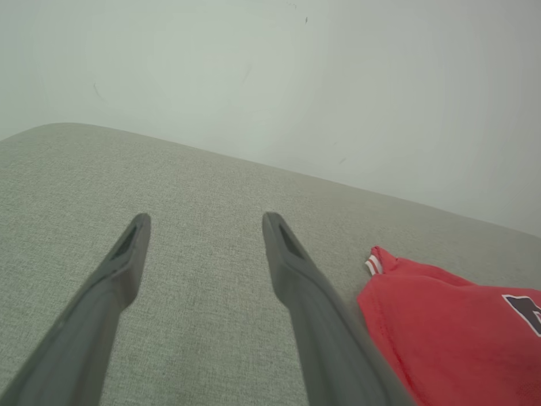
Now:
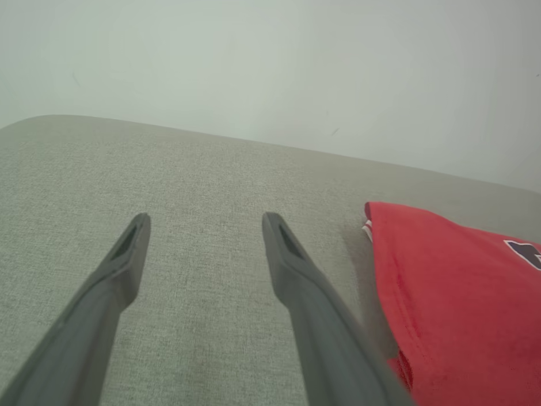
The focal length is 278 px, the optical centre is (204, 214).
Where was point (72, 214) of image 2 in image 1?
[88, 226]
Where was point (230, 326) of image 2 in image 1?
[233, 350]
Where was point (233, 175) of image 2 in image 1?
[243, 200]
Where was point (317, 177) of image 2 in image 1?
[324, 207]
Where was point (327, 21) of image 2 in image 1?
[343, 55]
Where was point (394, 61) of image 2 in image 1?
[405, 99]
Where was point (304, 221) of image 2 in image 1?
[309, 251]
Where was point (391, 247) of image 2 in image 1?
[392, 286]
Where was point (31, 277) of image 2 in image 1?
[47, 286]
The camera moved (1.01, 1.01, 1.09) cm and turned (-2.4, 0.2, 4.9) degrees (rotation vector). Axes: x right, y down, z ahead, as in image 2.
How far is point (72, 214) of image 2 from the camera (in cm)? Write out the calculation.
Match in image 1: (88, 226)
Lens distortion: small
Corrected for the turn = (88, 226) rotated by (2.4, -0.2, -4.9) degrees = (88, 224)
Shift in x = 88 − 72 = 16 px
Pixels from centre = 88 − 204 = -116 px
Depth = (focal length × move right − pixels from centre × move ahead) / shift = (278 × 1.01 − (-116) × 1.09) / 16 = (280.78 − (-126.44)) / 16 = 407.22 / 16 = 25.5 cm
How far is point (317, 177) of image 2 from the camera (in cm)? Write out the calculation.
Match in image 1: (324, 207)
Lens distortion: small
Corrected for the turn = (324, 207) rotated by (2.4, -0.2, -4.9) degrees = (322, 185)
Shift in y = 185 − 177 = 8 px, too small to triangulate
Estimated depth ≈ 36.1 cm
